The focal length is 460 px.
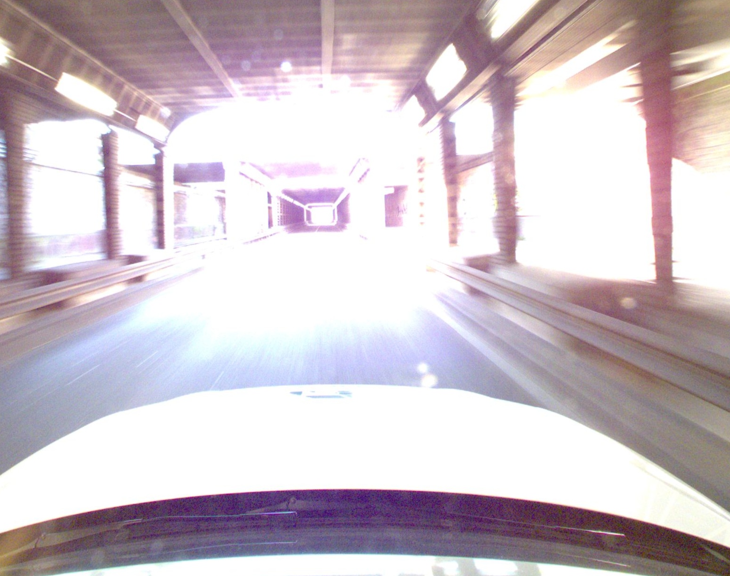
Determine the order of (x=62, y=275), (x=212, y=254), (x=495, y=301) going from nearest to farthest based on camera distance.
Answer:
(x=495, y=301) → (x=62, y=275) → (x=212, y=254)

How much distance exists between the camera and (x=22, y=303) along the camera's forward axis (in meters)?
6.16

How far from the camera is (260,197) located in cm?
3150

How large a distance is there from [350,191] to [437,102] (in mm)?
34705

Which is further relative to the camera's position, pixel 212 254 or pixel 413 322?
pixel 212 254

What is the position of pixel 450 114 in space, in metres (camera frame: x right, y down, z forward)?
(1.90, -3.89, 10.07)

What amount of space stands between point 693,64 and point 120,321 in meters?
7.85

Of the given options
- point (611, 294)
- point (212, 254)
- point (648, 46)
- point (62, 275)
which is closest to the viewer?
point (648, 46)

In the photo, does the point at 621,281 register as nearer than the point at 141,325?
No

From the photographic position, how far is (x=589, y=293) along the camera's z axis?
500 cm

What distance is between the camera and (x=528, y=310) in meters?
5.47

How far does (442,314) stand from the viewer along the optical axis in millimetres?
7703

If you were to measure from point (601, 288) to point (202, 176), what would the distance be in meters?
30.2

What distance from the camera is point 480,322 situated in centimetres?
623

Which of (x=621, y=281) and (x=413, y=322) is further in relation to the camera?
(x=621, y=281)

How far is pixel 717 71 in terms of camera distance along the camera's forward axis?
8.52 meters

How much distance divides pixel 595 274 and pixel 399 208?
50.0m

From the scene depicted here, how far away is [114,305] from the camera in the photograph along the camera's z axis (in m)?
8.33

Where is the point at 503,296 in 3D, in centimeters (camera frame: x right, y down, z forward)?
(176, 7, 624)

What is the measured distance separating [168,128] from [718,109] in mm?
13972

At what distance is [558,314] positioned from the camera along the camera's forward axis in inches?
193

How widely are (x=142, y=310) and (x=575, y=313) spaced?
22.9 feet

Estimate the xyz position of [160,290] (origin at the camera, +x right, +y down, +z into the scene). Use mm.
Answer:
(-4874, 48, 10570)
